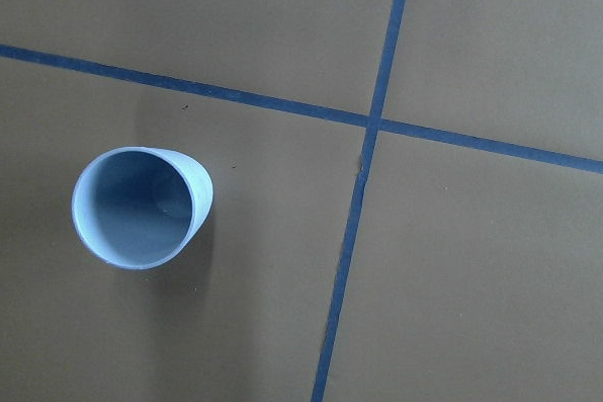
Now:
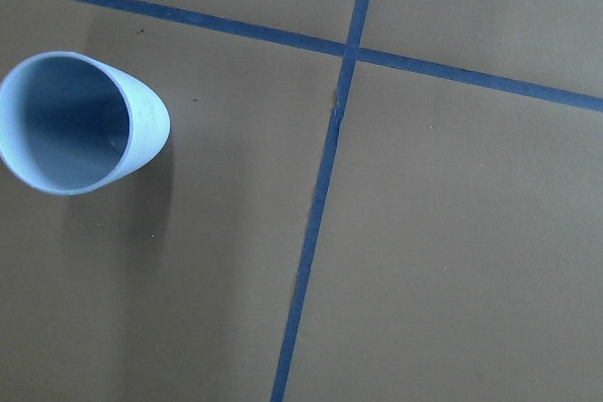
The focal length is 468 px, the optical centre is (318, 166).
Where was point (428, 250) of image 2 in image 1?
[445, 299]
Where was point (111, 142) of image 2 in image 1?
[163, 209]
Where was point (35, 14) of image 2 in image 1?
[91, 93]
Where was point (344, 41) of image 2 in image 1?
[367, 113]
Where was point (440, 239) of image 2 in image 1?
[456, 289]
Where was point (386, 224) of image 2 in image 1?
[407, 276]
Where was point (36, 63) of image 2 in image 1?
[110, 157]
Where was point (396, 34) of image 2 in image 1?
[413, 107]
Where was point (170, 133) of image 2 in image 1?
[213, 198]
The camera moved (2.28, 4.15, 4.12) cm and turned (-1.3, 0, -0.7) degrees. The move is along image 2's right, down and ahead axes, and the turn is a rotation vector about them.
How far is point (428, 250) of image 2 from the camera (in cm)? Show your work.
Match in image 1: (445, 299)
Lens distortion: small
Without the rotation = (445, 299) rotated by (1.3, 0, 0.7) degrees = (443, 289)
Shift in y = 289 − 250 = 39 px
Pixels from centre = 289 − 166 = 123 px
Depth = (focal length × move down − pixels from centre × move ahead) / shift = (468 × 4.15 − 123 × 4.12) / 39 = (1942.2 − 506.76) / 39 = 1435.44 / 39 = 36.8 cm
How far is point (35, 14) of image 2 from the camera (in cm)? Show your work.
Match in image 1: (91, 93)
Lens distortion: small
Without the rotation = (91, 93) rotated by (1.3, 0, 0.7) degrees = (91, 79)
Shift in y = 79 − 14 = 65 px
Pixels from centre = 79 − 166 = -87 px
Depth = (focal length × move down − pixels from centre × move ahead) / shift = (468 × 4.15 − (-87) × 4.12) / 65 = (1942.2 − (-358.44)) / 65 = 2300.64 / 65 = 35.4 cm
